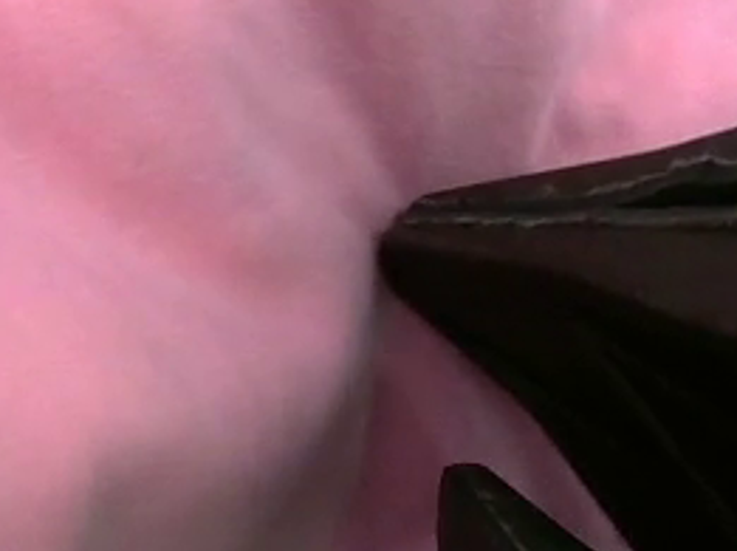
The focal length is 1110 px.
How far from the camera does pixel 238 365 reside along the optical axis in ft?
0.423

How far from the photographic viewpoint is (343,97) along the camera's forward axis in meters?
0.139

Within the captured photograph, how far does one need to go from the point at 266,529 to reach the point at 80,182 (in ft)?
0.168

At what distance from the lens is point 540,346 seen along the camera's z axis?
0.430 ft

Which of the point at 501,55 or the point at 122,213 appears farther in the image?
the point at 501,55

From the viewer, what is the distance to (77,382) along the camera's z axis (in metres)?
0.111

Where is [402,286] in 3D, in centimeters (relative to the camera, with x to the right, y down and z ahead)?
(0.4, 0.2, 15.0)

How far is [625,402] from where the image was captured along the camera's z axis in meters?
0.121

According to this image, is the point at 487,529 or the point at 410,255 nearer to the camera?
the point at 487,529

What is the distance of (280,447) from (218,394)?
1.3cm

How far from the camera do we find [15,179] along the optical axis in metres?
0.111

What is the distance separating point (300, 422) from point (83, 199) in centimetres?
4.0

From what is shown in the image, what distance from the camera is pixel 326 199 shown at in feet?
0.461

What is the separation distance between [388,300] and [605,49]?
0.148 ft

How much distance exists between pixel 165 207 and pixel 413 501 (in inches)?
2.43

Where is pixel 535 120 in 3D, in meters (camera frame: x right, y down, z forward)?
(0.022, -0.021, 0.155)

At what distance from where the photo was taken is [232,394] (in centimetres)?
12.7

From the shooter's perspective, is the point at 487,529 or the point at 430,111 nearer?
the point at 487,529

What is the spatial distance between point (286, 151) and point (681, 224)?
4.7cm

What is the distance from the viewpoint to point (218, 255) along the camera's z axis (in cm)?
12.9

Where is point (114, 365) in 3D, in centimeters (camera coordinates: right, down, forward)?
(-2.7, 1.0, 11.5)
